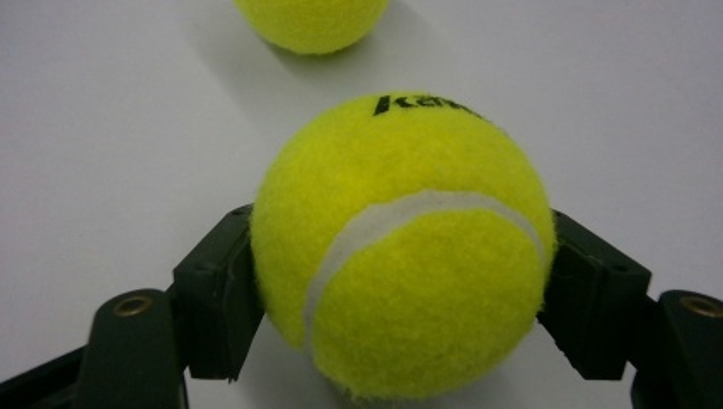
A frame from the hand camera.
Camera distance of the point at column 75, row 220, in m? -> 0.128
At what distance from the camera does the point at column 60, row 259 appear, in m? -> 0.123
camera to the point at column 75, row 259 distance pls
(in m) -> 0.123
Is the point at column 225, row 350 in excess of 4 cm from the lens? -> yes
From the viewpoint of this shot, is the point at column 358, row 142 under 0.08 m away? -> yes
